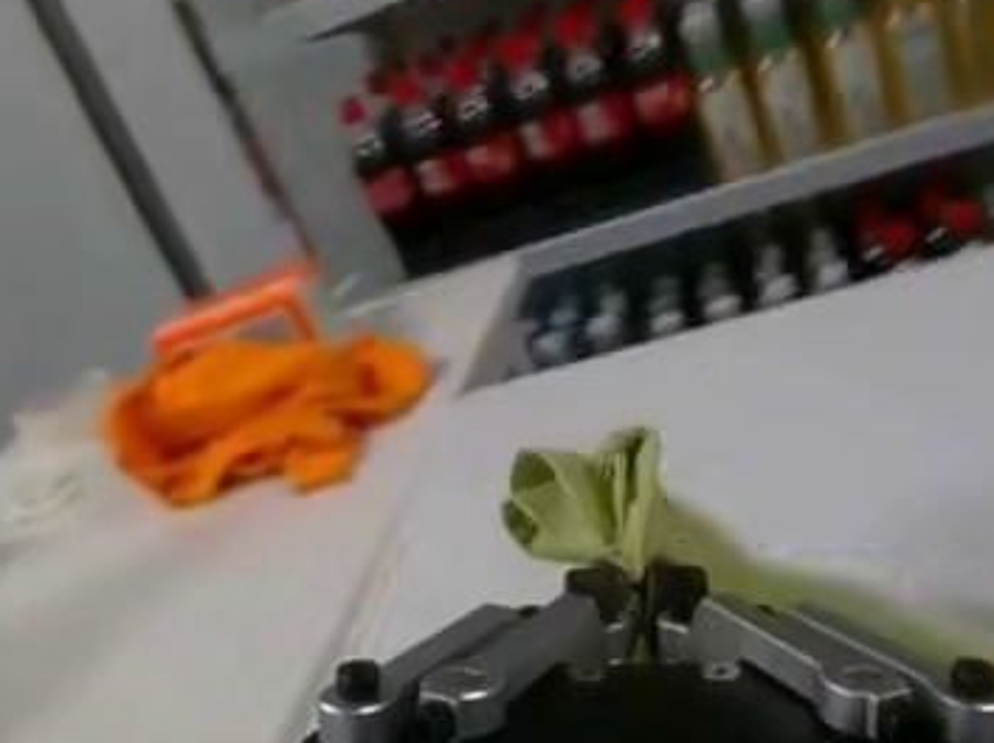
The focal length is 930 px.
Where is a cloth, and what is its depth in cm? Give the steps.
Pixel: (249, 409)
Edge pixels: (108, 436), (423, 392)
Size in the image = √((423 - 108)² + (436 - 392)²) = 318 px
True size ≈ 23.7 cm
Distance from the camera = focal length · true size / size in the image = 930 · 23.7 / 318 = 69.3 cm
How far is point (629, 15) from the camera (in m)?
1.038
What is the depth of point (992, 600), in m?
0.344
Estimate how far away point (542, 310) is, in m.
1.334
